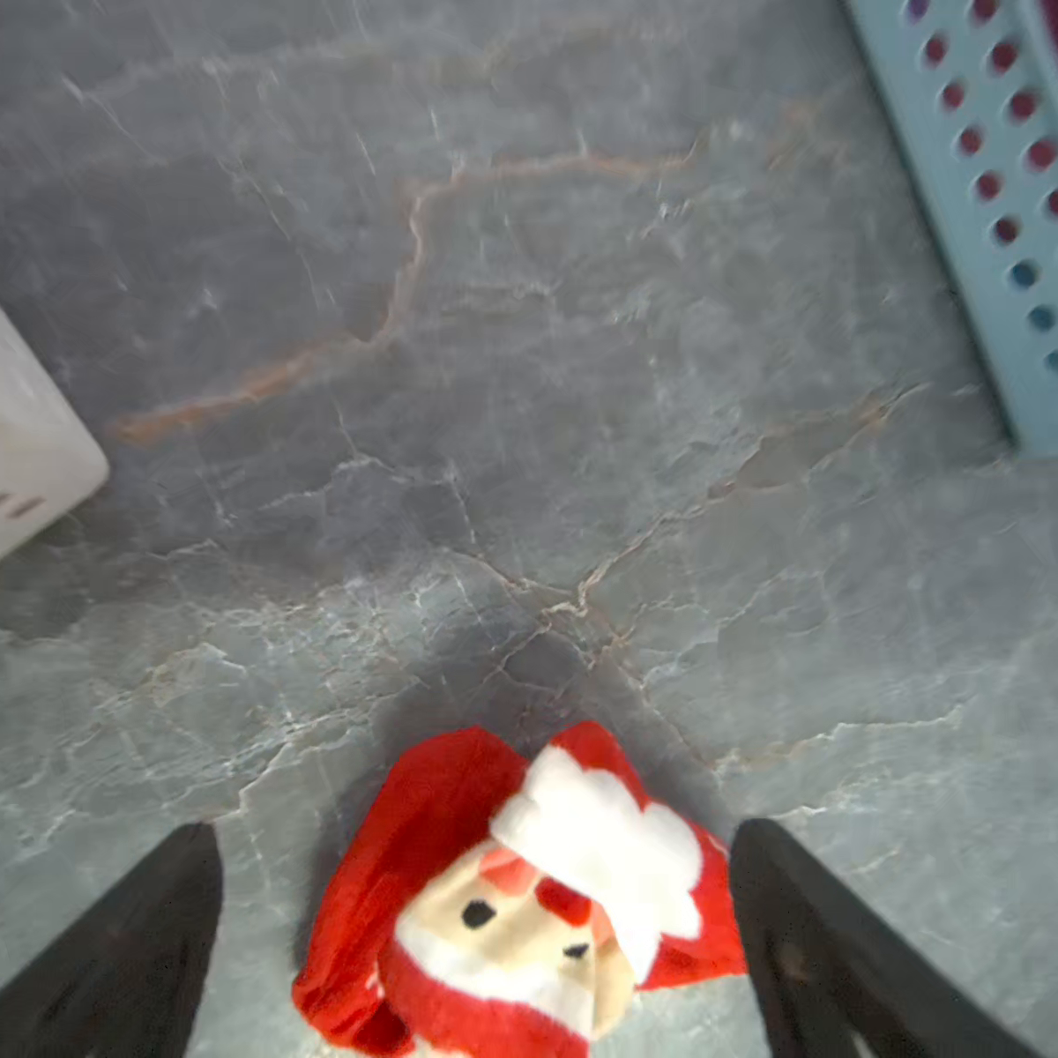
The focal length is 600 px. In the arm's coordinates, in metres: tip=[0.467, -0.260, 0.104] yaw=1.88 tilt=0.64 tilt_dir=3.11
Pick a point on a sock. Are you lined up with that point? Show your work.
Sock: at (524, 905)
Going straight down, the gripper lands at: (405, 758)
Gap right in the image ≈ 0.023 m
Gap up in the image ≈ -0.025 m
Image right, in the arm's axes = (cos(yaw), sin(yaw)) = (cos(1.88), sin(1.88)) = (-0.304, 0.953)
Image up, in the arm's axes = (-sin(yaw), cos(yaw)) = (-0.953, -0.304)
Move = gap right × image right + gap up × image up = 0.023 × (-0.304, 0.953) + (-0.025) × (-0.953, -0.304) = (0.017, 0.030) m
Target = tip + move = (0.467, -0.260) + (0.017, 0.030) = (0.484, -0.230) m
Distance to move = √(0.017² + 0.030²) = 0.034 m
Lined up (within 0.02 m)? 0.034 ≥ 0.02, so no
